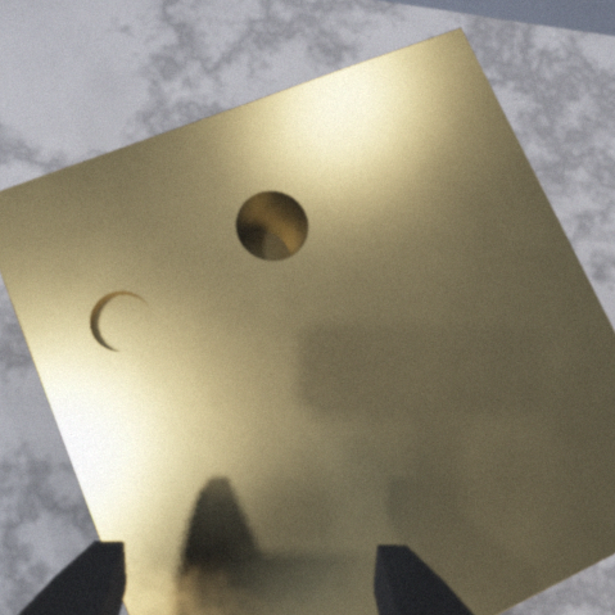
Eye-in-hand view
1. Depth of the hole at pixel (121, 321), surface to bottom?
0.3 in
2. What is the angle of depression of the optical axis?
77 deg
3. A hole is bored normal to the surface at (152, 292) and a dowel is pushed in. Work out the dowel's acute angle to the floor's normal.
0 deg
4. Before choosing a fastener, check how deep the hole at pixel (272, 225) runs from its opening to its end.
1.9 in
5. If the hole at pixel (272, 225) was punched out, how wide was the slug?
1.0 in
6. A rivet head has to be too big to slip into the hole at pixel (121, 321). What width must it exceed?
0.8 in
